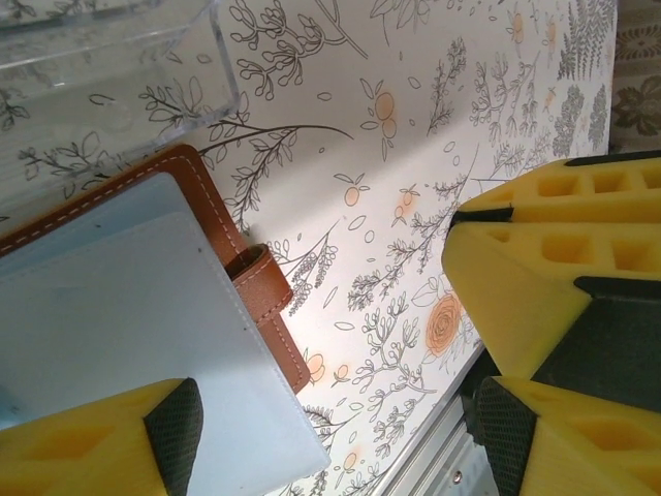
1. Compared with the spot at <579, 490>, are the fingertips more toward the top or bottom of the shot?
Top
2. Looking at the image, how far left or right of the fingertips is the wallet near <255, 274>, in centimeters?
2.7 cm left
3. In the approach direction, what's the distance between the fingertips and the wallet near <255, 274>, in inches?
About 1.7 in
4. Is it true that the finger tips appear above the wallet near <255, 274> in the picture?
No
